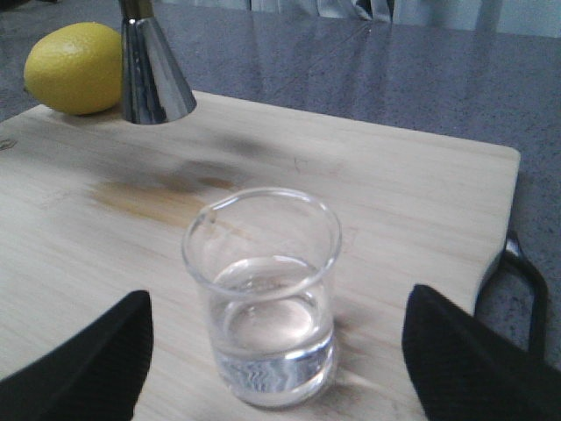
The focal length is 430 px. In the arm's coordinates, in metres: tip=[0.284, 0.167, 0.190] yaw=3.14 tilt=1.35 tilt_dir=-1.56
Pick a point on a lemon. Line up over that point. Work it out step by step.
Lemon: pixel (73, 65)
Going straight down, the gripper lands at: (297, 419)
Error right in the image: about -0.145 m
Error up in the image: about 0.237 m
Image right, in the arm's axes = (cos(yaw), sin(yaw)) = (cos(3.14), sin(3.14)) = (-1.000, 0.002)
Image up, in the arm's axes = (-sin(yaw), cos(yaw)) = (-0.002, -1.000)
Move = error right * image right + error up * image up = -0.145 * (-1.000, 0.002) + 0.237 * (-0.002, -1.000) = (0.145, -0.237) m
Target = tip + move = (0.284, 0.167) + (0.145, -0.237) = (0.429, -0.070) m
Distance to move = sqrt(0.145^2 + (-0.237)^2) = 0.278 m
Lined up before moving (within 0.02 m)? 0.278 >= 0.02, so no
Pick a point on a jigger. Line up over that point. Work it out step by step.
Jigger: pixel (159, 96)
Going straight down, the gripper lands at: (297, 419)
Error right in the image: about -0.060 m
Error up in the image: about 0.135 m
Image right, in the arm's axes = (cos(yaw), sin(yaw)) = (cos(3.14), sin(3.14)) = (-1.000, 0.002)
Image up, in the arm's axes = (-sin(yaw), cos(yaw)) = (-0.002, -1.000)
Move = error right * image right + error up * image up = -0.060 * (-1.000, 0.002) + 0.135 * (-0.002, -1.000) = (0.060, -0.135) m
Target = tip + move = (0.284, 0.167) + (0.060, -0.135) = (0.344, 0.032) m
Distance to move = sqrt(0.060^2 + (-0.135)^2) = 0.148 m
Lined up before moving (within 0.02 m)? 0.148 >= 0.02, so no
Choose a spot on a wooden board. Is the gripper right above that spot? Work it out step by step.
Wooden board: pixel (102, 192)
Going straight down, the gripper lands at: (297, 419)
Error right in the image: about -0.111 m
Error up in the image: about 0.145 m
Image right, in the arm's axes = (cos(yaw), sin(yaw)) = (cos(3.14), sin(3.14)) = (-1.000, 0.002)
Image up, in the arm's axes = (-sin(yaw), cos(yaw)) = (-0.002, -1.000)
Move = error right * image right + error up * image up = -0.111 * (-1.000, 0.002) + 0.145 * (-0.002, -1.000) = (0.111, -0.145) m
Target = tip + move = (0.284, 0.167) + (0.111, -0.145) = (0.395, 0.022) m
Distance to move = sqrt(0.111^2 + (-0.145)^2) = 0.183 m
Lined up (within 0.02 m)? 0.183 >= 0.02, so no
